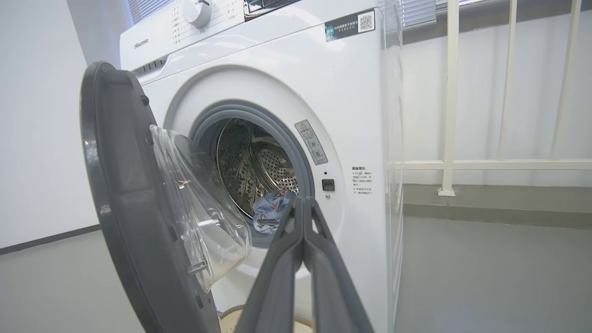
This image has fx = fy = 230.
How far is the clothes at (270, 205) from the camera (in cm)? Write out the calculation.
Physical size ≈ 11.5 cm
Edge pixels: (256, 230), (280, 190)
Apparent size = √((280 − 256)² + (230 − 190)²) = 47 px
Depth = focal length × physical size / apparent size = 230 × 11.5 / 47 = 56.3 cm
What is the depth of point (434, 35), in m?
0.88
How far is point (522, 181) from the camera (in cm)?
95.7
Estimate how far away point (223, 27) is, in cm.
37.8
